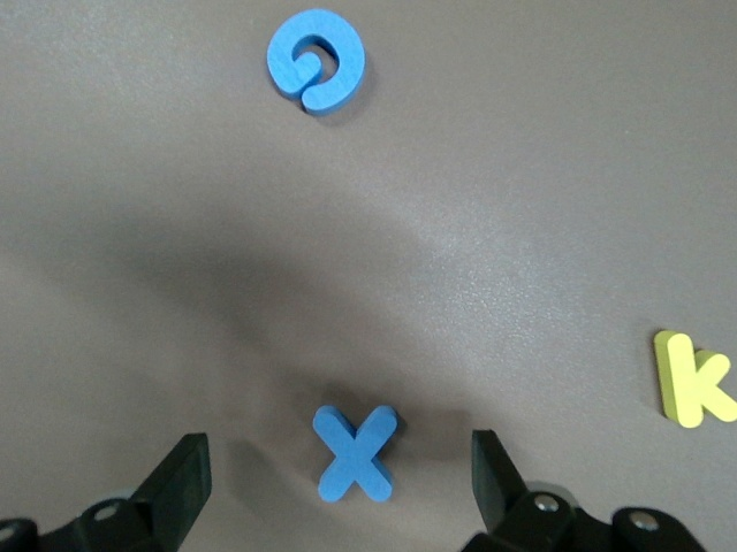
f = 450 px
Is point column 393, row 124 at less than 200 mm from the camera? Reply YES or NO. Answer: YES
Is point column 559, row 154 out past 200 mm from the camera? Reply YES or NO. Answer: NO
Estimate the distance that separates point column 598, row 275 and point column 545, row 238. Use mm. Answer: 23 mm
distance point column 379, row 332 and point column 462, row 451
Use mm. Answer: 52 mm
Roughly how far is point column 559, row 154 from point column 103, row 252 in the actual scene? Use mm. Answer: 163 mm
